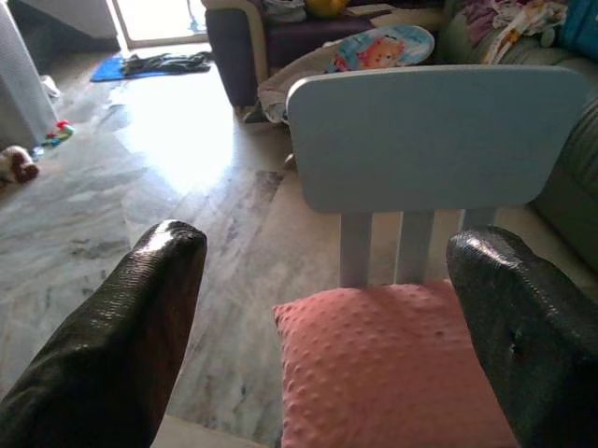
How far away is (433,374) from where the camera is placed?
0.450m

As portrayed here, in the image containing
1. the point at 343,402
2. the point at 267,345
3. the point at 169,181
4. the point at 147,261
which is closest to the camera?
the point at 147,261

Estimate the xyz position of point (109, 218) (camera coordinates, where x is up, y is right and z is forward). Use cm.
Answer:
(2.1, -63.4, 123.0)

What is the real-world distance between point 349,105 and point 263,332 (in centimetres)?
62.6

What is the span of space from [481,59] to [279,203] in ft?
2.588

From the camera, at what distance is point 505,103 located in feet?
1.496

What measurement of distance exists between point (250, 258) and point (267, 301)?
16.0 centimetres

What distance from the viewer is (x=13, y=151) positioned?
1394mm

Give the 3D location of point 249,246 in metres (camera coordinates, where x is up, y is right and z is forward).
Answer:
(-0.063, -0.162, 1.114)

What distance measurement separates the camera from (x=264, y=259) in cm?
107.5

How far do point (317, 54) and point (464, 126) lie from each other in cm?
115.6

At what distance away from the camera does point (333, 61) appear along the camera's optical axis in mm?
1484

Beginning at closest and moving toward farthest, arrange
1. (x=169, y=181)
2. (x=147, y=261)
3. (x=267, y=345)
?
(x=147, y=261) → (x=267, y=345) → (x=169, y=181)

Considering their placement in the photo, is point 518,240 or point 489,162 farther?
point 489,162

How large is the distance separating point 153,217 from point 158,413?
4.062 ft

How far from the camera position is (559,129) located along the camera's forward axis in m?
0.475

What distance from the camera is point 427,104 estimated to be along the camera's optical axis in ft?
1.487

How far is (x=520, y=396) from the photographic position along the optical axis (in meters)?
0.071

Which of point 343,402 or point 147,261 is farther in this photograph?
point 343,402

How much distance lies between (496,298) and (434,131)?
0.430m

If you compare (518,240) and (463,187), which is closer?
(518,240)

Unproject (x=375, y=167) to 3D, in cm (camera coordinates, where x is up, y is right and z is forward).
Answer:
(7.5, 9.0, 49.4)

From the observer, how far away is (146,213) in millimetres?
1243
